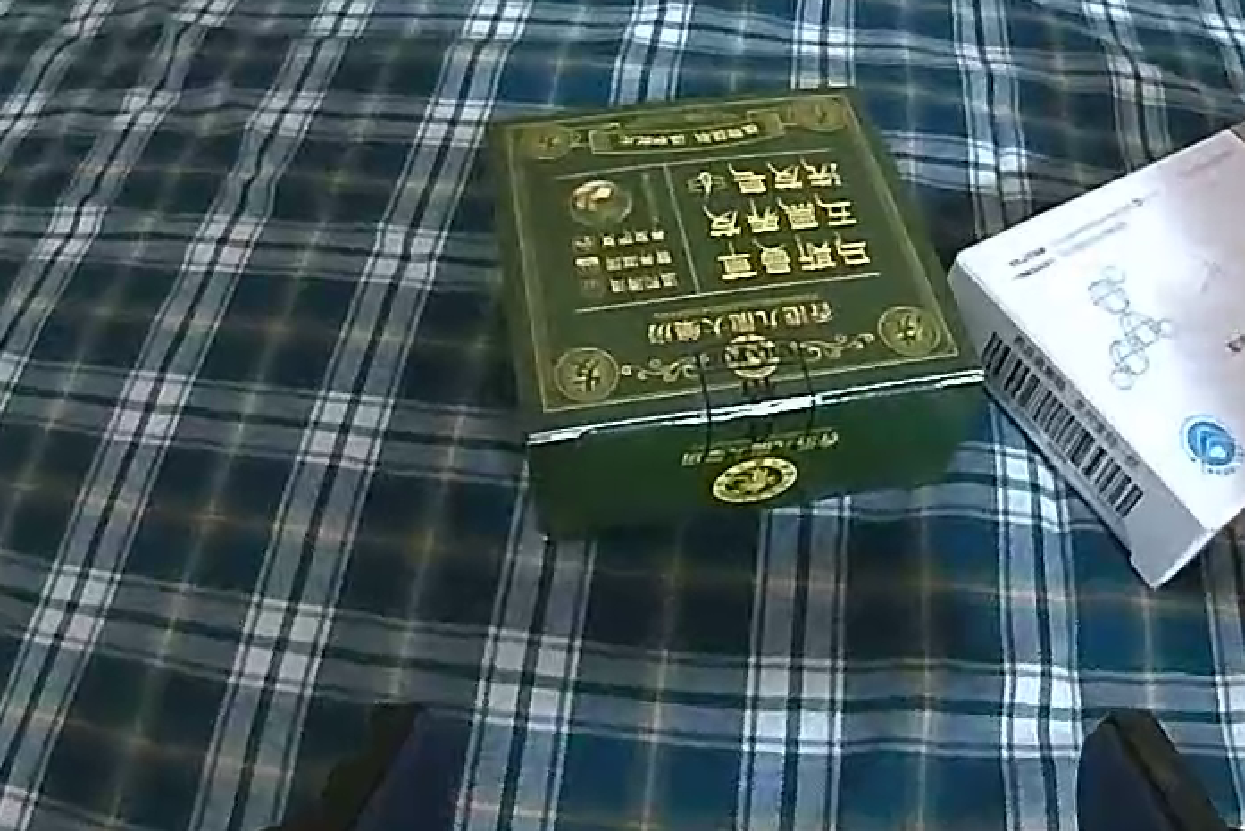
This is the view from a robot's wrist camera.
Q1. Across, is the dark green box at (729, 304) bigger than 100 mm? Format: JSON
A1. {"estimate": false}

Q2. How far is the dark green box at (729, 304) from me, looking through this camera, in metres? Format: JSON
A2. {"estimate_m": 0.156}

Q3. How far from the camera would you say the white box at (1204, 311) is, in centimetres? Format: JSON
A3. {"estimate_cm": 18.0}

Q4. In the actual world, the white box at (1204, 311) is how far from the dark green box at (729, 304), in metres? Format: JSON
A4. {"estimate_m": 0.085}

